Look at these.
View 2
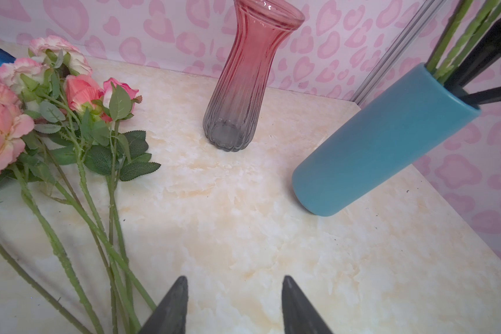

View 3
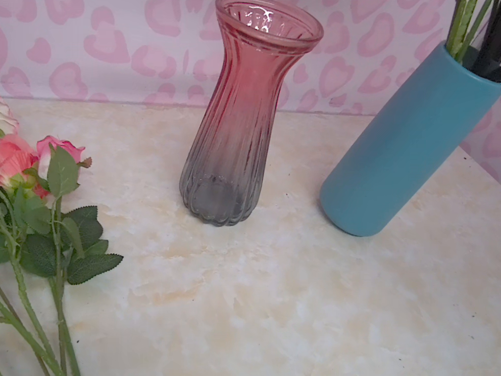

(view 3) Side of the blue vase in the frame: right.
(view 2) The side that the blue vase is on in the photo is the right.
